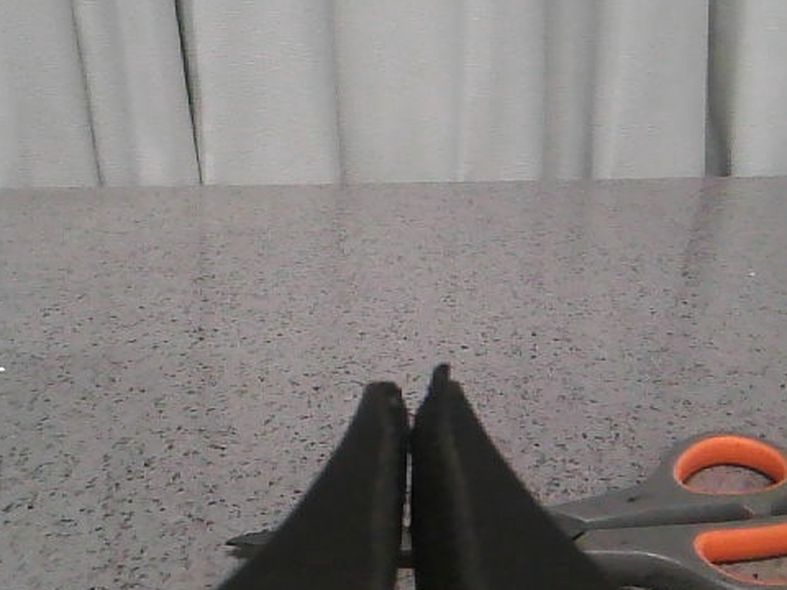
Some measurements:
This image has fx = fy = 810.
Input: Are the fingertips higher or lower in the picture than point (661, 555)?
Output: Higher.
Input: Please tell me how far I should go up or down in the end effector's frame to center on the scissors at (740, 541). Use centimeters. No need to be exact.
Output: Down 10 centimeters.
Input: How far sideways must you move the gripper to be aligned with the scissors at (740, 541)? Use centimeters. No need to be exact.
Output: Right 10 centimeters.
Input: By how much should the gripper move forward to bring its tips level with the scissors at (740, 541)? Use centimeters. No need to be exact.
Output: 9 centimeters.
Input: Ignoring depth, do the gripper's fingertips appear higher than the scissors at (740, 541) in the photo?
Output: Yes.
